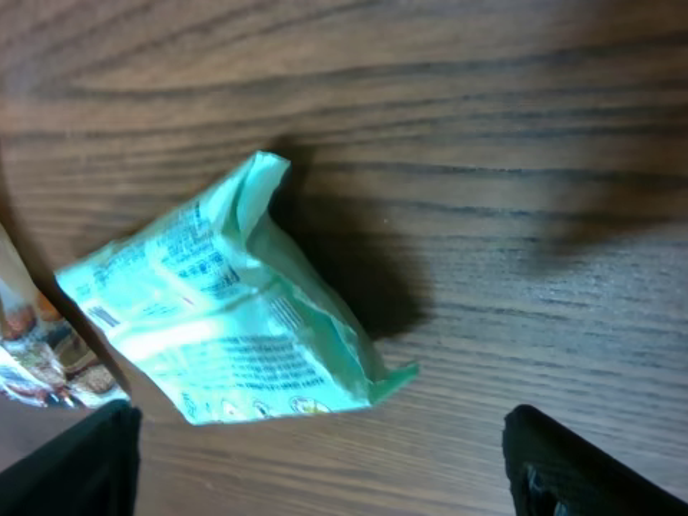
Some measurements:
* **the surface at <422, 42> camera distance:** 91 mm
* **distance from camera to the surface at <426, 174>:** 106 mm
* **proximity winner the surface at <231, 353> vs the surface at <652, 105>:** the surface at <652, 105>
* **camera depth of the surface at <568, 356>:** 119 mm
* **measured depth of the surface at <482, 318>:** 123 mm
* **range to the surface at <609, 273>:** 103 mm
